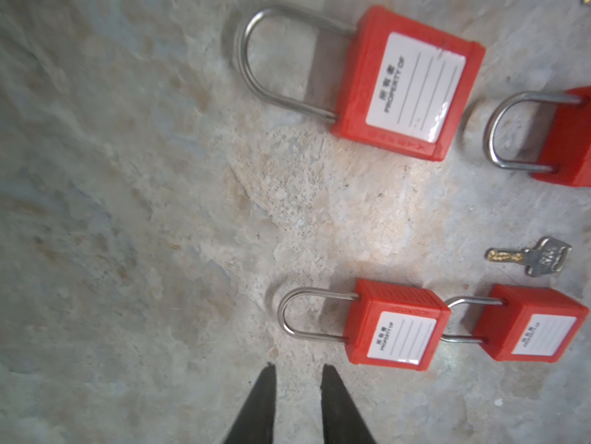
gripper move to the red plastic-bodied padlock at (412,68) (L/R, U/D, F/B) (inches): right 1.6 / up 3.9 / forward 1.6
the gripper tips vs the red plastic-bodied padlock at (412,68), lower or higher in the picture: lower
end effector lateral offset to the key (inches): right 5.8
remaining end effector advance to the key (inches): 2.5
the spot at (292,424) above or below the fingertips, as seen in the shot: below
